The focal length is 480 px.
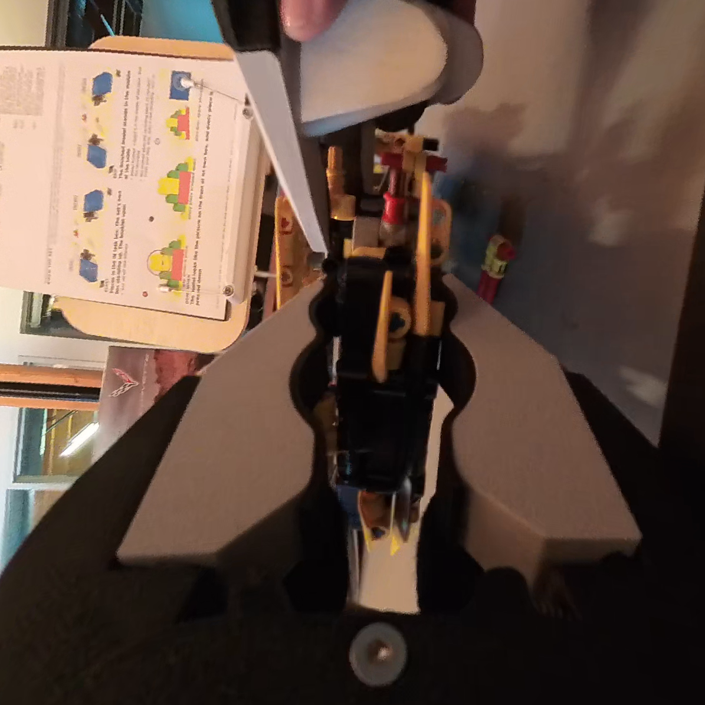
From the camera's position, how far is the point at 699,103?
110 millimetres

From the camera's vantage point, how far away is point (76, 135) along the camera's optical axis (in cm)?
56.6

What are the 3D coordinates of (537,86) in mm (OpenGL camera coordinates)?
(78, 112, -186)

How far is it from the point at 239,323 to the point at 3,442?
4.077 meters

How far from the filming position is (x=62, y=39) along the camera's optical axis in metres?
3.664

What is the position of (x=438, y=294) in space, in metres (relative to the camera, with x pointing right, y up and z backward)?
(0.023, 0.016, -0.123)

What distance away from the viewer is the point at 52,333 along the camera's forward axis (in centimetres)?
382.8

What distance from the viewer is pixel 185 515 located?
71 mm

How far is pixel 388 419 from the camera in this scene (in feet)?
0.388

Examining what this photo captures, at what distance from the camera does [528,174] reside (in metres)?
0.189

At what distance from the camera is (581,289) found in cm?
15.0

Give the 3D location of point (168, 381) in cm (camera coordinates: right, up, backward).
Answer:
(-21.3, -3.2, -58.2)

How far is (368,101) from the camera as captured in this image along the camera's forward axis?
12.7 cm

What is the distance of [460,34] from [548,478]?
0.143m
